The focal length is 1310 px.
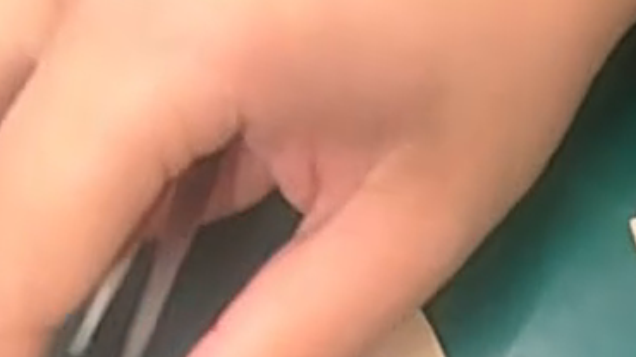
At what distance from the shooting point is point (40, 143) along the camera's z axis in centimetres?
17.0

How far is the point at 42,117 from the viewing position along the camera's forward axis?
170 mm

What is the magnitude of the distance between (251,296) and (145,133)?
0.037 meters

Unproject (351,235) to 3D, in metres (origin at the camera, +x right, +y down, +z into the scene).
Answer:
(0.005, 0.008, 0.194)

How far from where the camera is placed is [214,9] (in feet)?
0.550

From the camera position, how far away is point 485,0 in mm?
187

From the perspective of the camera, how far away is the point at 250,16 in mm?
169

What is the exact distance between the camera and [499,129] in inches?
7.56

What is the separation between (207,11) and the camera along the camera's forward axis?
167mm

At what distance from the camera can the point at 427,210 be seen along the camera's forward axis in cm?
19.4

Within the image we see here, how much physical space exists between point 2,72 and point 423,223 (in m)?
0.063

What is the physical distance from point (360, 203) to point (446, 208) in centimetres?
1.3

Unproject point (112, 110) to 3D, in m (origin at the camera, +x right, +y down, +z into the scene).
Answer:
(-0.025, -0.008, 0.168)

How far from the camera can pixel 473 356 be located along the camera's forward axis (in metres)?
0.226

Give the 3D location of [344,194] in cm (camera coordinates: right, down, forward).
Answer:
(0.4, 0.2, 19.7)
